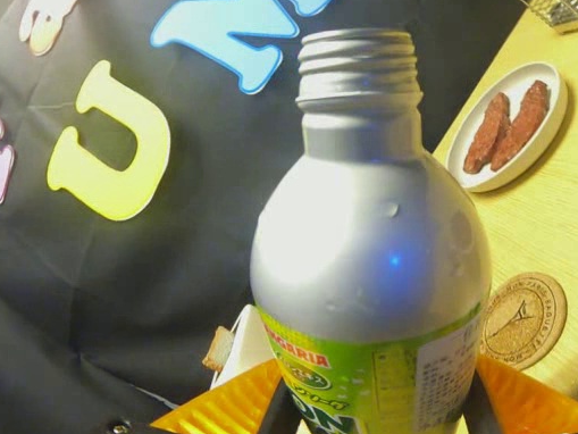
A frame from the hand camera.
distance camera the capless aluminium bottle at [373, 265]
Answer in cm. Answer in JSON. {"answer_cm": 7}
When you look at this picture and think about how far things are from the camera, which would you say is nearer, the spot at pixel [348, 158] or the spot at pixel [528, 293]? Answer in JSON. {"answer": "spot at pixel [348, 158]"}
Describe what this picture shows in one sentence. A silver metal bottle with a green and yellow label and no cap is close to the camera between orange gripper fingers, with a black backdrop bearing colourful letters on the left and a light wooden surface holding a white dish and a round coaster on the right.
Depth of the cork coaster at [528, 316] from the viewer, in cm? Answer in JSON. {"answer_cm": 21}
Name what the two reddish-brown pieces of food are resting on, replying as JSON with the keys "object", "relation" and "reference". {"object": "two reddish-brown pieces of food", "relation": "on", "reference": "white oval dish"}
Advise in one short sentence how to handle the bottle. Keep it upright, since it has no cap and anything inside could spill.
